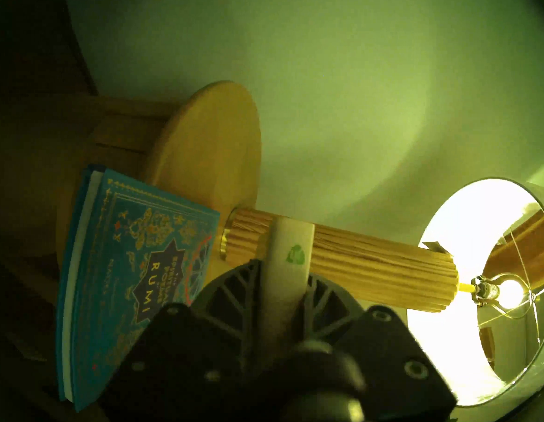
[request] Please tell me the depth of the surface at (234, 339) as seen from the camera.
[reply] 7.2 cm
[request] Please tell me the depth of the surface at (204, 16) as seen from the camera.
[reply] 42.8 cm
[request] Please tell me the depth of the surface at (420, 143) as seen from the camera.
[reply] 54.1 cm
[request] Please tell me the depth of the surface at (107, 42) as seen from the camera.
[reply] 51.1 cm
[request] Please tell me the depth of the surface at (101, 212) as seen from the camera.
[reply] 11.9 cm
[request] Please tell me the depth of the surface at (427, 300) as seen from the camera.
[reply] 35.5 cm
